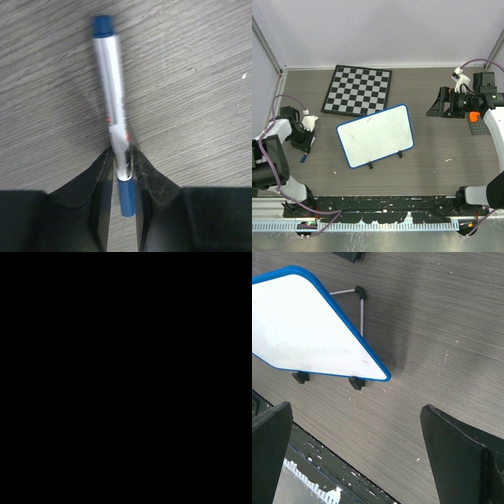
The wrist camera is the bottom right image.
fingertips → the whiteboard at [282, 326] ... 20.0cm.
